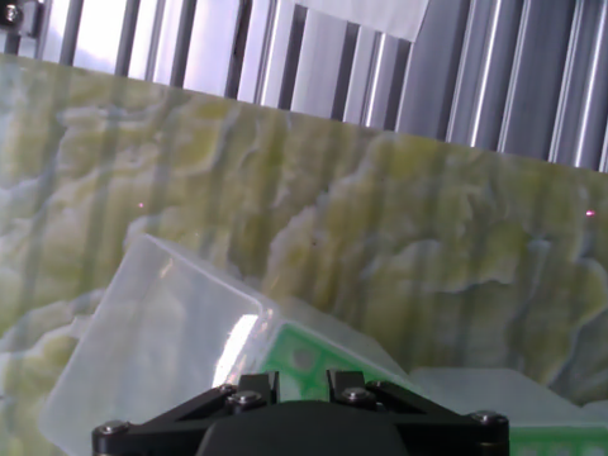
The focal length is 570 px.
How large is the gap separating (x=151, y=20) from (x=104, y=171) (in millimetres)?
115

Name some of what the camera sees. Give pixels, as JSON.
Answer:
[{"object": "clear lid", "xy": [143, 342]}]

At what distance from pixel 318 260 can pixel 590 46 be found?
0.260m

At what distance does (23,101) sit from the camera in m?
0.415

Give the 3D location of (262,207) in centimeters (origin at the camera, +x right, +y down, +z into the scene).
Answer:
(-3.0, -1.5, 42.1)

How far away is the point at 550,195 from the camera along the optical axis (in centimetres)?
42.7

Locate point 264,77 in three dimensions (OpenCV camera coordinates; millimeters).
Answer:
(-29, -111, 421)

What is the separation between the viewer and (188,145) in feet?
1.372

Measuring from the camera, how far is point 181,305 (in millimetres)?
421

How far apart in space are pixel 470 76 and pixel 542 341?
0.675ft

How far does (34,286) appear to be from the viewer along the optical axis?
0.419 meters

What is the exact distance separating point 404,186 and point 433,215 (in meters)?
0.031

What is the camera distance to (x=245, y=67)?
1.379 feet

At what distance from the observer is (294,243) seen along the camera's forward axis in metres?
0.423

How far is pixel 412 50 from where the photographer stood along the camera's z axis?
0.423 metres
